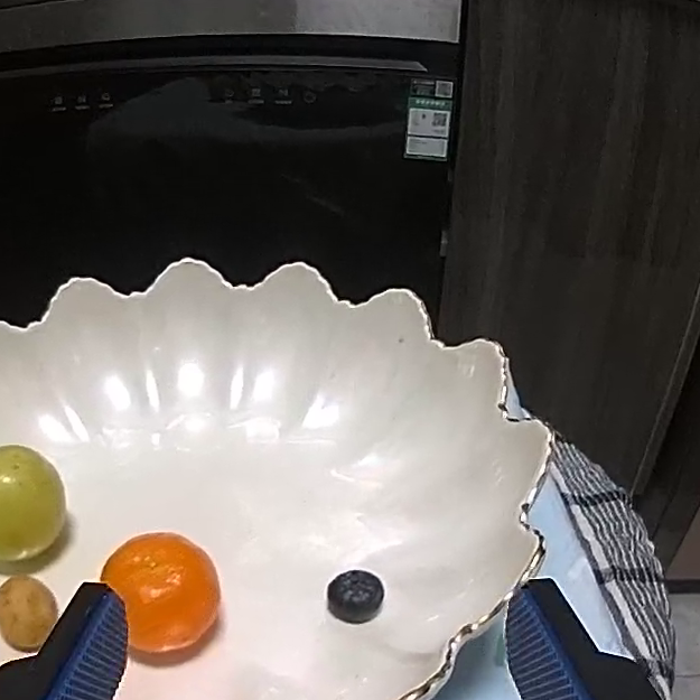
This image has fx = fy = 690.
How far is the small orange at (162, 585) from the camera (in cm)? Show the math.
Physical span ~ 4.4 cm
Edges: (141, 534), (189, 647)
Span in pixels = sqrt((189 - 141)**2 + (647 - 534)**2) = 123 px
Distance = focal length * physical span / span in pixels = 690 * 4.4 / 123 = 24.7 cm
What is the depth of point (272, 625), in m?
0.26
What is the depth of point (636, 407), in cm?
82.5
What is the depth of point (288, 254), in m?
0.74
